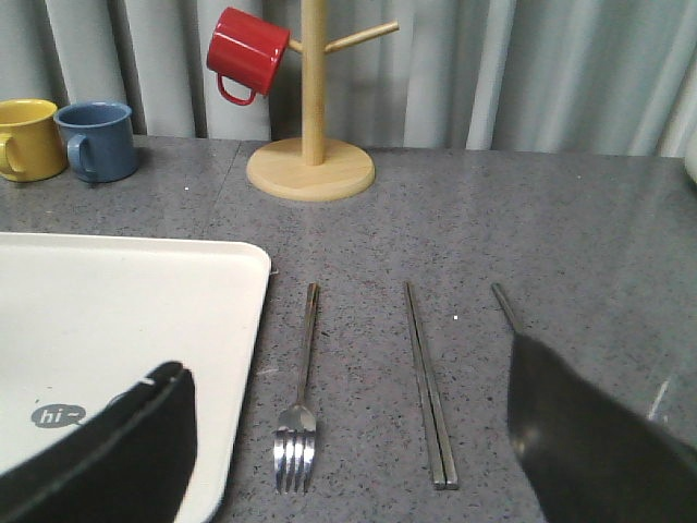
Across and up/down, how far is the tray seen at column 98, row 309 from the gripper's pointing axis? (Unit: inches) left: 7.6, down: 4.6
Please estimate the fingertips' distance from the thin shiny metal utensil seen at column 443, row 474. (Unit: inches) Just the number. 8.9
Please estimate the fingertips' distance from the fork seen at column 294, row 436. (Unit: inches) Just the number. 9.1
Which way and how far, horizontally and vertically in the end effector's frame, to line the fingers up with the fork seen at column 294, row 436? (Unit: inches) left: 1.4, down: 6.0
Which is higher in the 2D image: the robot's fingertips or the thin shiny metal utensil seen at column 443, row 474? the robot's fingertips
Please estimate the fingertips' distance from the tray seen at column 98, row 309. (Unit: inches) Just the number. 13.9
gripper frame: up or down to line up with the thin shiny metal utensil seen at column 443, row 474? down
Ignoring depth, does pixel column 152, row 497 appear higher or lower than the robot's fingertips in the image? lower
